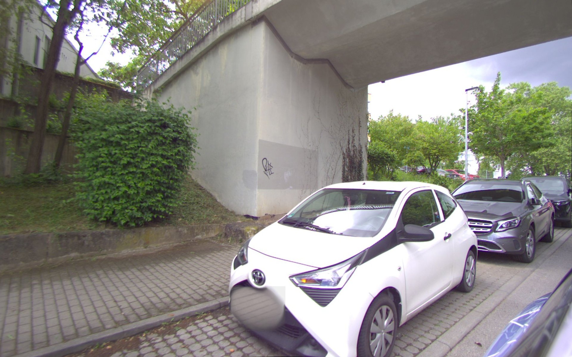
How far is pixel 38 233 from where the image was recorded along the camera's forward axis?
4.64 metres

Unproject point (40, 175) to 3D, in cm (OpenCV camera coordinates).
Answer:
(-576, 1, 704)

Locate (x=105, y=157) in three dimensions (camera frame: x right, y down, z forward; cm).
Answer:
(-314, -30, 525)

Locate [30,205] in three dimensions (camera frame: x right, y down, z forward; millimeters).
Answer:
(-4757, 558, 5590)

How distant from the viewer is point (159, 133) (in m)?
5.70

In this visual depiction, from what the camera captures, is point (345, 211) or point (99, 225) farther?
point (99, 225)

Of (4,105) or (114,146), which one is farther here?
(4,105)

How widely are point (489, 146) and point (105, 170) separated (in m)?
28.6

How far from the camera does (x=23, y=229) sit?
4648mm

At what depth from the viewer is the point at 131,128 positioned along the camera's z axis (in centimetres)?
528

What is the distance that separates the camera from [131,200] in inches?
214

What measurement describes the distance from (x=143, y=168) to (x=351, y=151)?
7076 mm

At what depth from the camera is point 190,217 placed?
674cm

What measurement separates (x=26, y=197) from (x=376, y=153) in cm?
1171

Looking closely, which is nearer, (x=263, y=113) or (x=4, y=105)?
(x=263, y=113)

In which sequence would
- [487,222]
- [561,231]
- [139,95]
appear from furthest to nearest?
1. [561,231]
2. [139,95]
3. [487,222]

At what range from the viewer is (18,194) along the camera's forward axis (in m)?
5.94

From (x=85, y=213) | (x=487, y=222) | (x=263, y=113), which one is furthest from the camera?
(x=263, y=113)

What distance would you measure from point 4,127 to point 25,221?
5.80 metres

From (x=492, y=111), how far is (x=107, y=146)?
27.6 m

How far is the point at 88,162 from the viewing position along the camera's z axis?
17.8 feet

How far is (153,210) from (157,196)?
57cm

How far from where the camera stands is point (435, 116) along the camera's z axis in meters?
18.5
